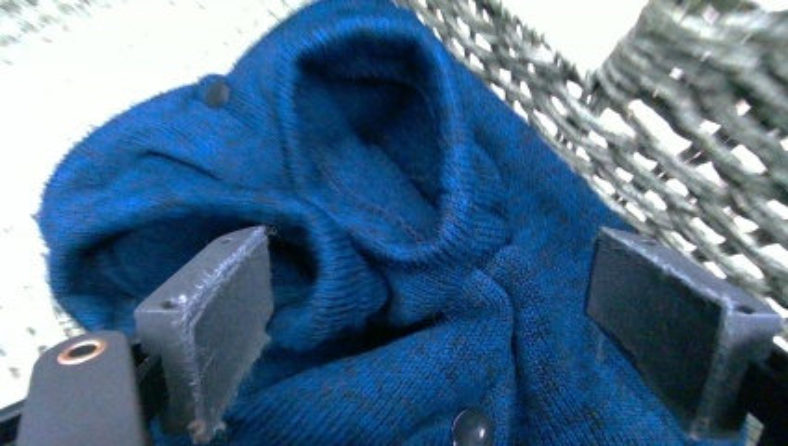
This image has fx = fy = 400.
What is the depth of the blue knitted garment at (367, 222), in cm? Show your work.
True span ≈ 19.3 cm
Edges: (39, 222), (619, 222)
Apparent span = 619 - 39 = 580 px
Distance = focal length * true span / apparent span = 400 * 19.3 / 580 = 13.3 cm
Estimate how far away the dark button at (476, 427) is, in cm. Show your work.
True span ≈ 1.0 cm
Edges: (452, 427), (493, 427)
Apparent span = 493 - 452 = 41 px
Distance = focal length * true span / apparent span = 400 * 1.0 / 41 = 9.8 cm
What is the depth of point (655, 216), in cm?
12.4
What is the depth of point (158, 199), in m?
0.120
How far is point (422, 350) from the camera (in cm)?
10.3
